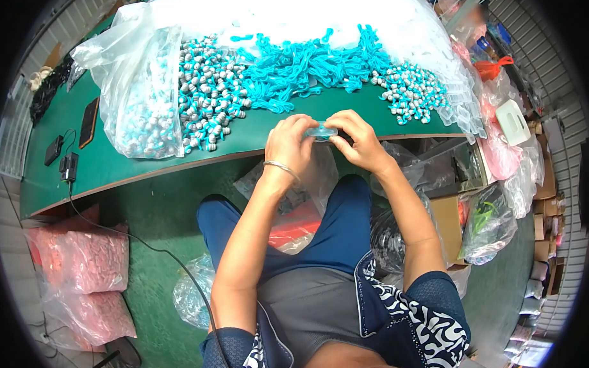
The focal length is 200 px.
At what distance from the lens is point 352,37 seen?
0.344 meters

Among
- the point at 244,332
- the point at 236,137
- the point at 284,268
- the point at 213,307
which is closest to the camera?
the point at 244,332

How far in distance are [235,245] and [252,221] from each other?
1.91 inches

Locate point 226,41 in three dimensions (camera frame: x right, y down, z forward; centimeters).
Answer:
(-15.2, -32.0, 33.5)

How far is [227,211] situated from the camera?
1.738ft

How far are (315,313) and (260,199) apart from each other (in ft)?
0.653

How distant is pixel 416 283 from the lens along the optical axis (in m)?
0.246

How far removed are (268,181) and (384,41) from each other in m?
0.491

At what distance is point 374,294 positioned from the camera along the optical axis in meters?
0.269

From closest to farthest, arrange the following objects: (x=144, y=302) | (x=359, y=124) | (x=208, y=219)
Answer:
1. (x=359, y=124)
2. (x=208, y=219)
3. (x=144, y=302)

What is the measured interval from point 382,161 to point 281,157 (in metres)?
0.177

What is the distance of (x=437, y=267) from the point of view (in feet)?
0.800

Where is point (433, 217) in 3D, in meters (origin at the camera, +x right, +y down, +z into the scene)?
(0.731, 0.174, 0.837)

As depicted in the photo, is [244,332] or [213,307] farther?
[213,307]

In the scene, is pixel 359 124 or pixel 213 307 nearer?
pixel 213 307

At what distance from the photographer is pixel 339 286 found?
1.064 feet

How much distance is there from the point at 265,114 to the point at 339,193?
34.5 cm

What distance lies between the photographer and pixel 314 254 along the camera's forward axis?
46.8cm

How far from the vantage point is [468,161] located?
0.605 metres

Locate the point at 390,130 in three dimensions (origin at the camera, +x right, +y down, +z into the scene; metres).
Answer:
(0.203, -0.114, 0.372)

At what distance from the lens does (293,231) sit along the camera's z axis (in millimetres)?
560

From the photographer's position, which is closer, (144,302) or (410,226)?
(410,226)

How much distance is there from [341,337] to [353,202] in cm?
40.7
